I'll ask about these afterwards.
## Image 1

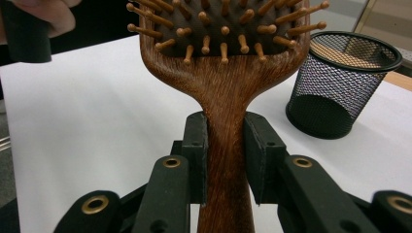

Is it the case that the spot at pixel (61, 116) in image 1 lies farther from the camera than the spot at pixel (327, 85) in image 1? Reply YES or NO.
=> YES.
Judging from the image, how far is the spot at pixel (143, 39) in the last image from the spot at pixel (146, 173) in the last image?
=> Just about 0.16 metres.
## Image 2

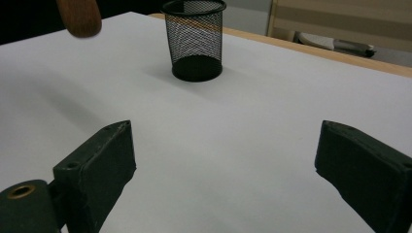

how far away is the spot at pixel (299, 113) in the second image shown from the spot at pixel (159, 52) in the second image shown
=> I'd say 0.28 metres.
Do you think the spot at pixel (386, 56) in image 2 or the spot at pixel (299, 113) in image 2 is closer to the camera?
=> Should be the spot at pixel (299, 113) in image 2.
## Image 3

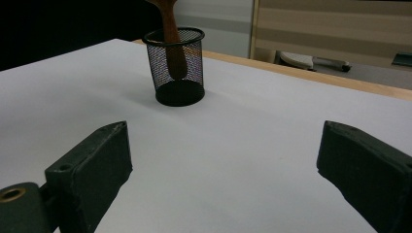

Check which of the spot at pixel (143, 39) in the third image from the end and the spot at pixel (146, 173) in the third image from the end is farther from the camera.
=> The spot at pixel (146, 173) in the third image from the end, by depth.
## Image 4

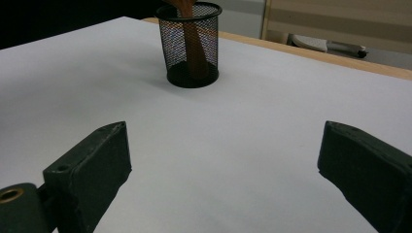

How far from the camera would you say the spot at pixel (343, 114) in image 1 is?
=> 0.23 metres, roughly.
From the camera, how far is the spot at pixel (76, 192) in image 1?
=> It's roughly 0.20 metres from the lens.
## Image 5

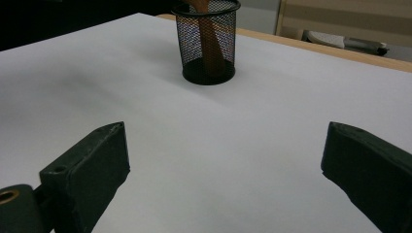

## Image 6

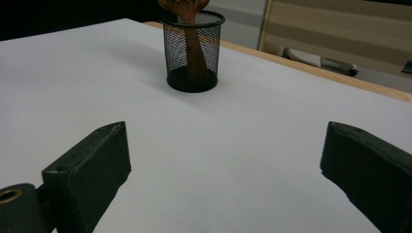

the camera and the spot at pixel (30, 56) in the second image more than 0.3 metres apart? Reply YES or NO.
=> YES.
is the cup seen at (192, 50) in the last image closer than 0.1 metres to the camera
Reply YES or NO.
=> NO.
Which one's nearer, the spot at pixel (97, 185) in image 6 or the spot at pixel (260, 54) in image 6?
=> It looks like the spot at pixel (97, 185) in image 6 is nearer.
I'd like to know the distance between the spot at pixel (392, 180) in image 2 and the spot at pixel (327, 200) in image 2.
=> Roughly 0.13 metres in a straight line.
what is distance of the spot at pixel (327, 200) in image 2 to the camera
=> About 0.17 metres.
